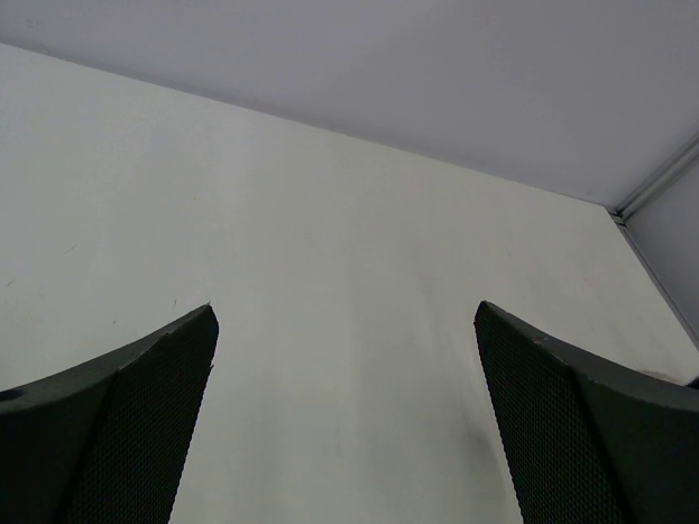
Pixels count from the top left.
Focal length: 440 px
measured depth of the spot at pixel (110, 312): 40.1 cm.
measured depth of the spot at pixel (139, 66): 62.0 cm.
distance from camera to the spot at pixel (217, 134): 61.0 cm.
farthest of the spot at pixel (337, 167) and the spot at pixel (571, 130): The spot at pixel (571, 130).
distance from camera to the spot at pixel (314, 123): 71.9 cm.
the spot at pixel (525, 361) distance to camera: 10.5 cm.
Euclidean the spot at pixel (571, 130)–the spot at pixel (217, 134): 61.1 cm.
